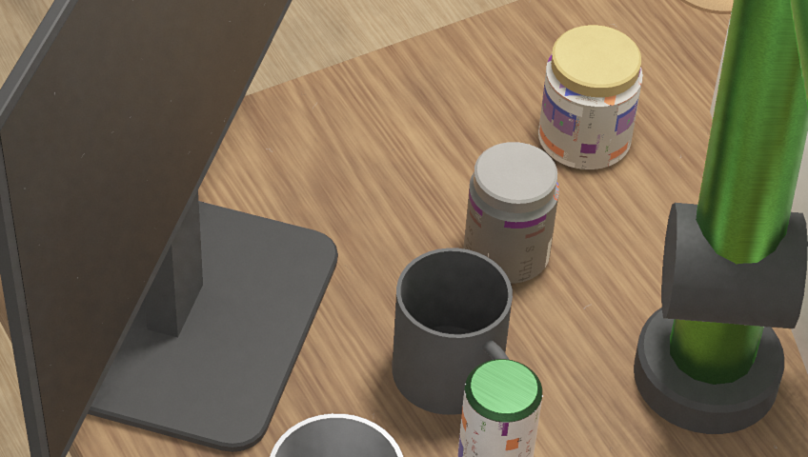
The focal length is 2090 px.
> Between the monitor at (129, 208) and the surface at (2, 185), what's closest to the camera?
The surface at (2, 185).
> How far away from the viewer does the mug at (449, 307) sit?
Approximately 1.60 metres.
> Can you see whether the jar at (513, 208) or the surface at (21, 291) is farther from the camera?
The jar at (513, 208).
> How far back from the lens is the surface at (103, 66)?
Approximately 1.23 metres.
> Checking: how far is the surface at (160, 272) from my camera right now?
Approximately 1.53 metres.
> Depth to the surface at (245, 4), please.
Approximately 1.50 metres.
